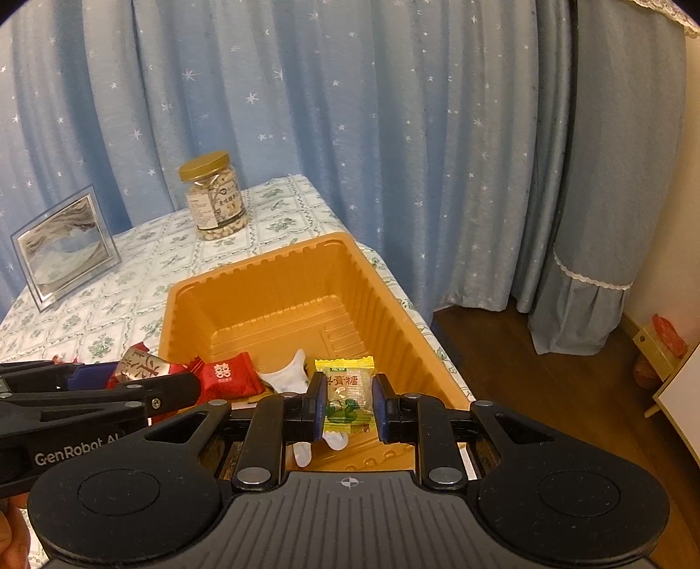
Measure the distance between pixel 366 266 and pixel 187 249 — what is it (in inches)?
14.78

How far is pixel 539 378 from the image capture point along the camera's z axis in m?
1.09

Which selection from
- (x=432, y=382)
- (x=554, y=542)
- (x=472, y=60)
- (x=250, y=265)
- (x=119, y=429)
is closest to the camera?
(x=554, y=542)

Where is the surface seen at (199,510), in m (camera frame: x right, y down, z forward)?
(-0.026, 0.036, 0.044)

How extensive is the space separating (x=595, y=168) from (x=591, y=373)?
0.82 metres

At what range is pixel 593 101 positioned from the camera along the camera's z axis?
0.60 m

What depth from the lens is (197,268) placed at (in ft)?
1.53

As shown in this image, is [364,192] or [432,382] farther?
[364,192]

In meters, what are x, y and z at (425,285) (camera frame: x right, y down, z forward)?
(0.258, -0.062, 1.092)

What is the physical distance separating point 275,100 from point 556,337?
48.73 inches

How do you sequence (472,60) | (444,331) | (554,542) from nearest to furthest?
(554,542) → (472,60) → (444,331)

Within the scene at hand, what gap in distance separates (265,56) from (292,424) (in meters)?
0.77

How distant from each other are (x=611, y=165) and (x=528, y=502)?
104.2 centimetres

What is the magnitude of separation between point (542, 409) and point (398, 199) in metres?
0.89

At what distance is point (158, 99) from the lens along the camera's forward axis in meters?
0.54

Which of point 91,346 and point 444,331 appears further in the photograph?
point 444,331

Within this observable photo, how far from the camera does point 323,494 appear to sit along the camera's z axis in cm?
5.2

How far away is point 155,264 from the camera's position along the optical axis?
1.661 ft

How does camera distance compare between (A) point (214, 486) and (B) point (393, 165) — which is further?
(B) point (393, 165)

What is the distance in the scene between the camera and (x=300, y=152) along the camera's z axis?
2.453 feet

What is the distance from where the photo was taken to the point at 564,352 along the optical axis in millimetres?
1135

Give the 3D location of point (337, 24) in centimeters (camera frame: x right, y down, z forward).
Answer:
(-3.0, -69.8, 59.9)

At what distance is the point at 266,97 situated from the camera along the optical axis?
62.9 centimetres
